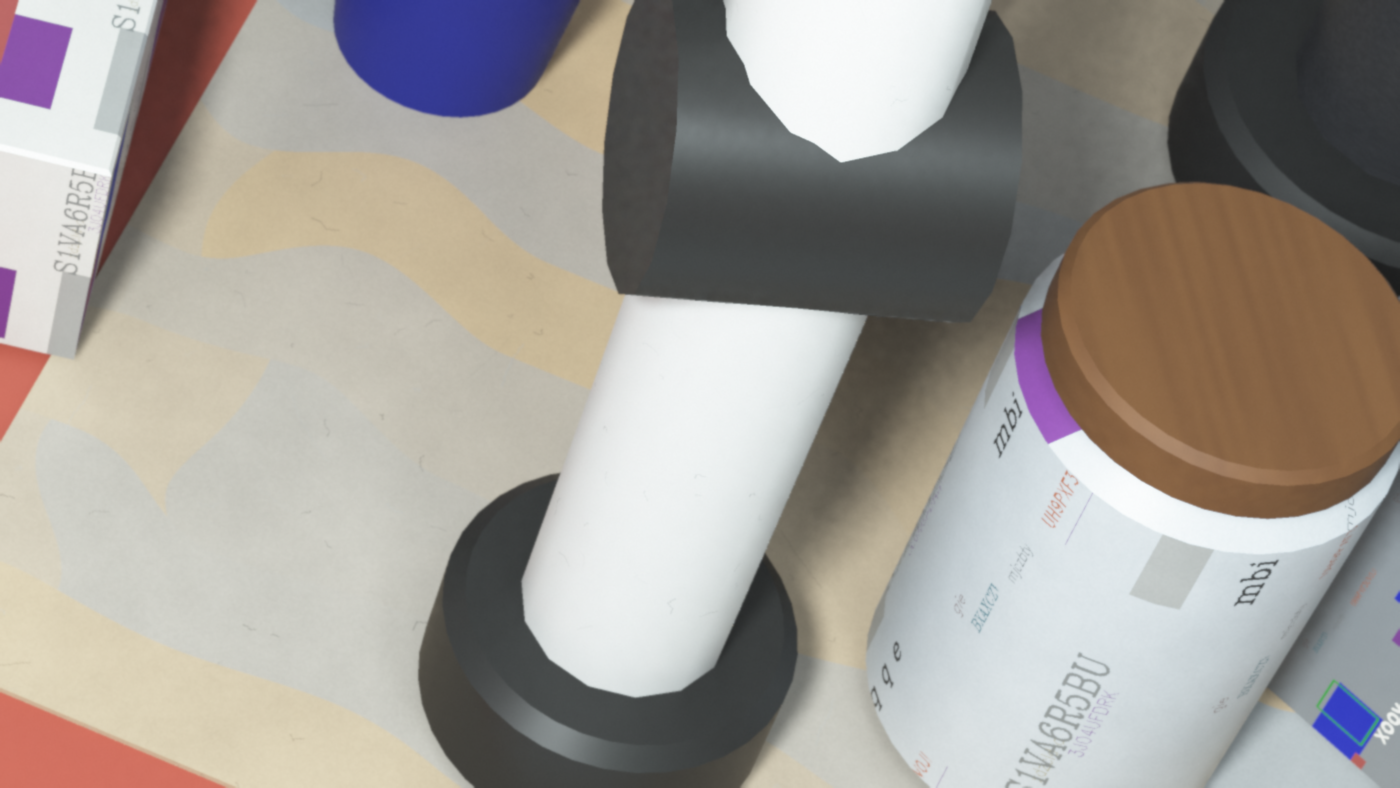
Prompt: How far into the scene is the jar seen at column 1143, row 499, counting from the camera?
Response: 0.803 metres

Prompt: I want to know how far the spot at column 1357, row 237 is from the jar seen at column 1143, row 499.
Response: 0.196 metres

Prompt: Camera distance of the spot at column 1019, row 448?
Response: 0.819 metres

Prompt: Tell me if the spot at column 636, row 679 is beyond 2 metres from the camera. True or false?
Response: False

